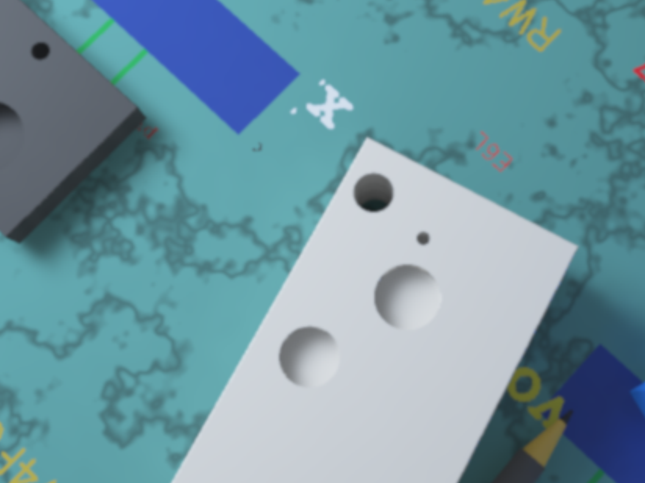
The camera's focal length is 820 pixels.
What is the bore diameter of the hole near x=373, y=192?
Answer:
Approx. 0.02m.
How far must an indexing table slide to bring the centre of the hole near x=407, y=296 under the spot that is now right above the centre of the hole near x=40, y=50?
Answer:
Approx. 0.22m.
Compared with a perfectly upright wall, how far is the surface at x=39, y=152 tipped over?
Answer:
Approx. 90 degrees.
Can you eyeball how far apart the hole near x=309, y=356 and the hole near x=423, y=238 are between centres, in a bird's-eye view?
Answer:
Approx. 0.07m.
